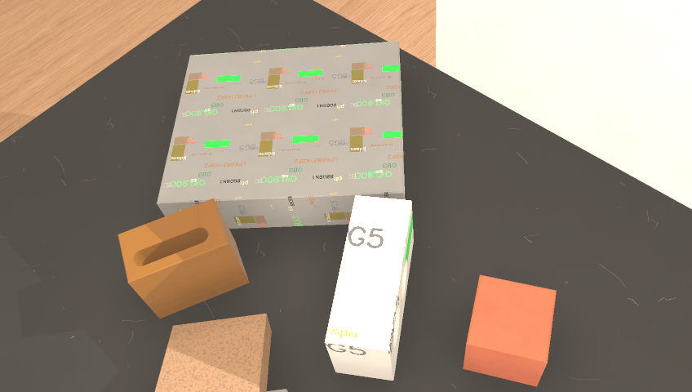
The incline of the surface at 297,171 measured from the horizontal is 0°.
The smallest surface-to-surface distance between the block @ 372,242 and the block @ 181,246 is 7.2cm.
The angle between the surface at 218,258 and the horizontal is 90°.
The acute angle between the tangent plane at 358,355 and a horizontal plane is 90°.
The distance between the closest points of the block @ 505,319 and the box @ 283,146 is 7.8cm.
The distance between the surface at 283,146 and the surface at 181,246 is 10.2cm.
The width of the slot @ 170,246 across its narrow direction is 1.2cm.
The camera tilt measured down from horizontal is 56°.
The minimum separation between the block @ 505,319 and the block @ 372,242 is 4.1cm.
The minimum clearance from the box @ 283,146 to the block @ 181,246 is 0.9cm.
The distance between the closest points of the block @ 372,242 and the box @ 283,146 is 0.9cm.
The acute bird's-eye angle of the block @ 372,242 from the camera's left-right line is 80°.
